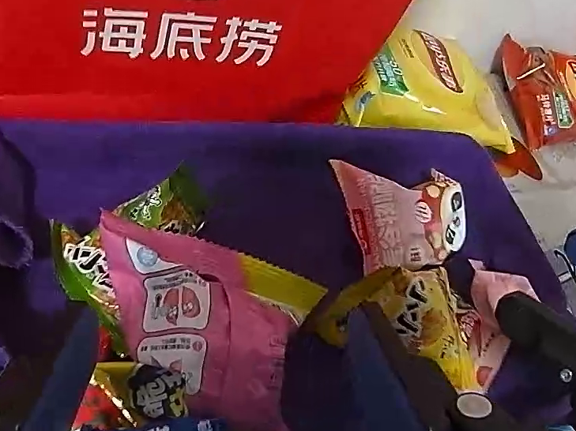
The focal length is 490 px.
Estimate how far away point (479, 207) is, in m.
0.305
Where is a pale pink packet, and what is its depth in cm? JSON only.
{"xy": [190, 312], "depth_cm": 15.7}
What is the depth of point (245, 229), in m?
0.266
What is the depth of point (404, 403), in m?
0.077
